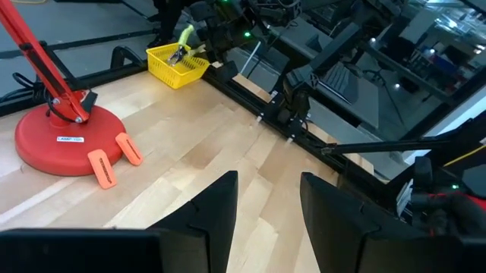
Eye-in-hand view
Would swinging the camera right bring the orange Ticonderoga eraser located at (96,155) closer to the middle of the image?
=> no
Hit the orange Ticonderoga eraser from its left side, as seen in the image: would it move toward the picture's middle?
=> yes
